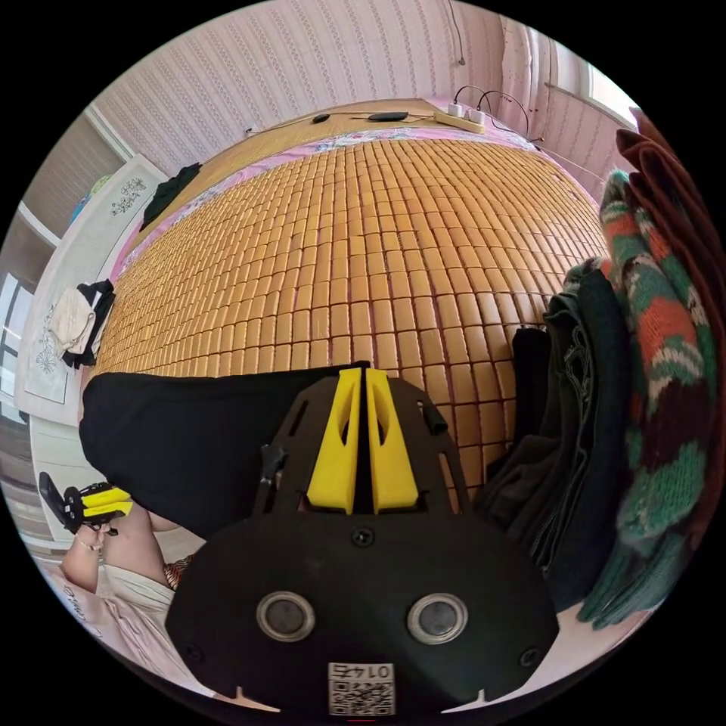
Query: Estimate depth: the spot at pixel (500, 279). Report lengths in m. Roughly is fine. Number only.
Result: 0.19
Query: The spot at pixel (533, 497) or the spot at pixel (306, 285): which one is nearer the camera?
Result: spot at pixel (533, 497)
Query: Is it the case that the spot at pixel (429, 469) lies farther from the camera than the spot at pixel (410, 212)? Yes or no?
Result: no
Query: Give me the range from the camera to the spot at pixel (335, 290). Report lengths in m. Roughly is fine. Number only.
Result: 0.22
